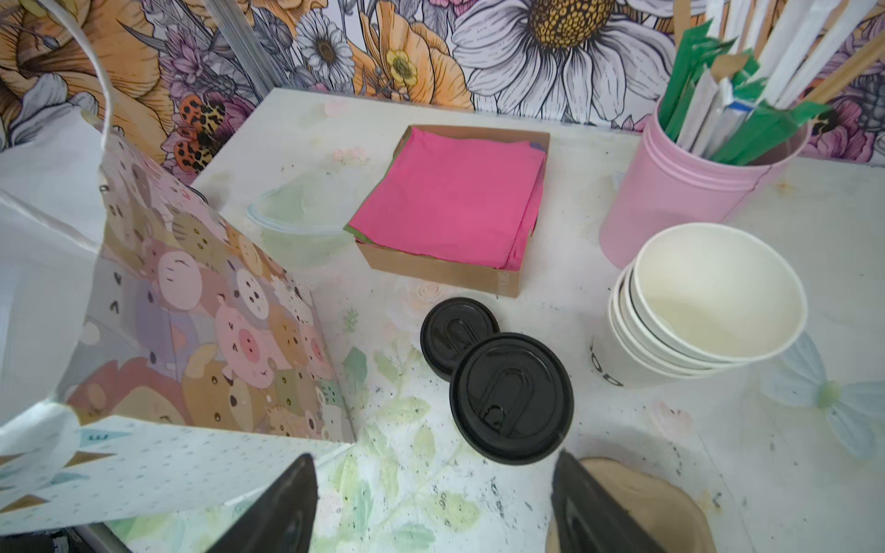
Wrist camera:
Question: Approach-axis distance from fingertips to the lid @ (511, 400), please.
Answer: 10cm.

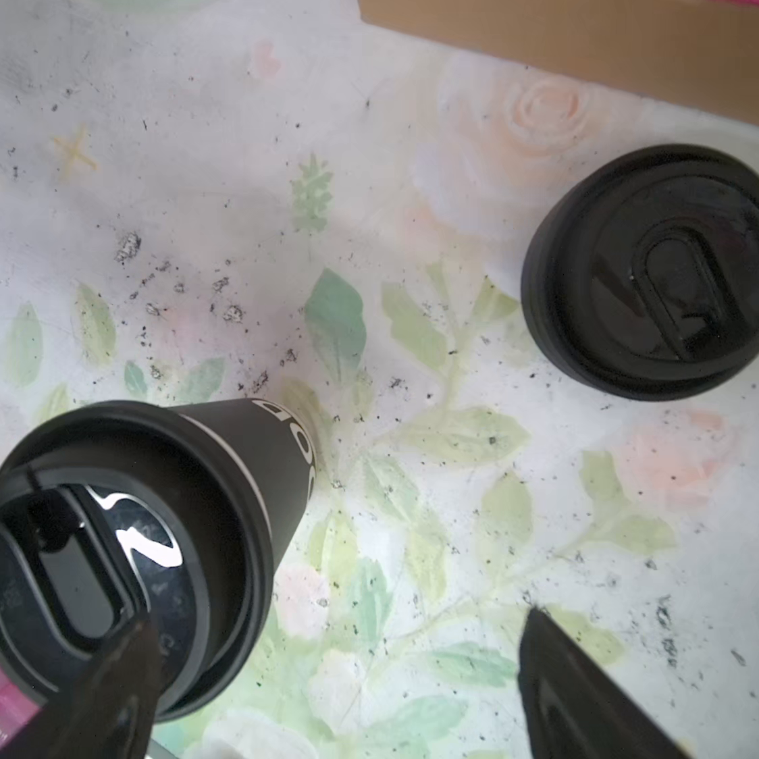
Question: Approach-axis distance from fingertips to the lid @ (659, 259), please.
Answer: 10cm.

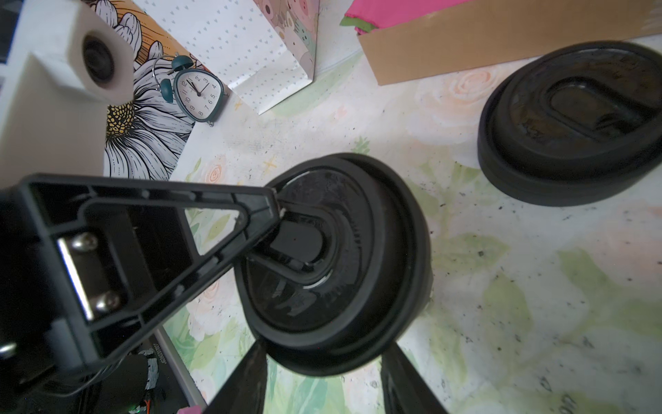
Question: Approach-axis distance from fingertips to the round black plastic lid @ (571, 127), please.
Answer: 7cm.

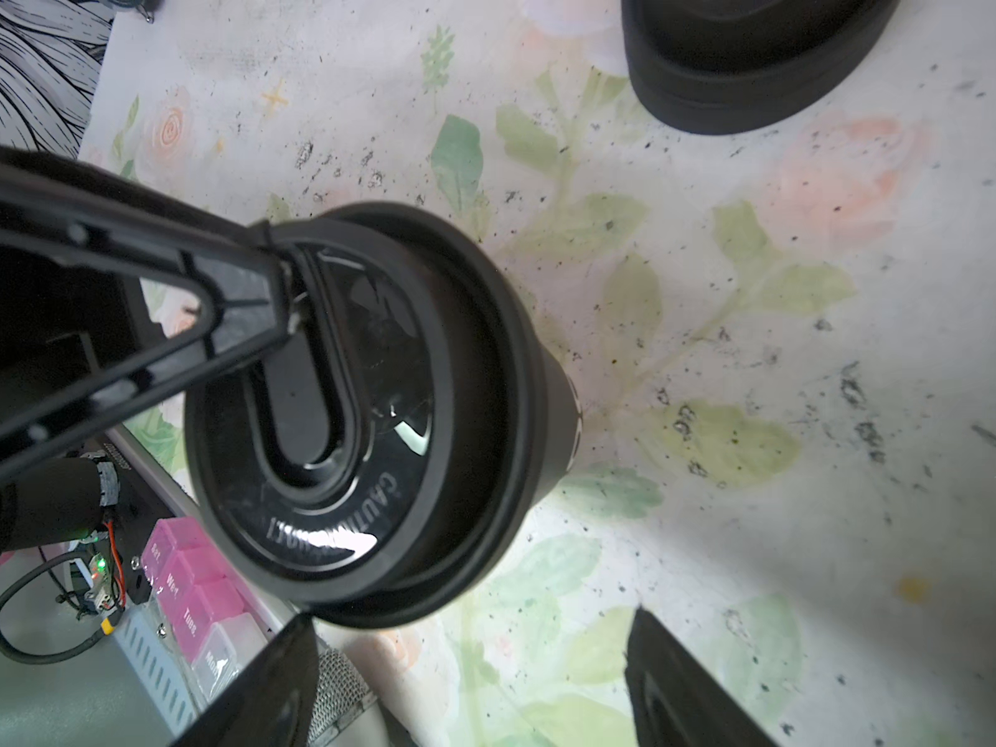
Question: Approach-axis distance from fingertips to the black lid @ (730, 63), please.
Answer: 11cm.

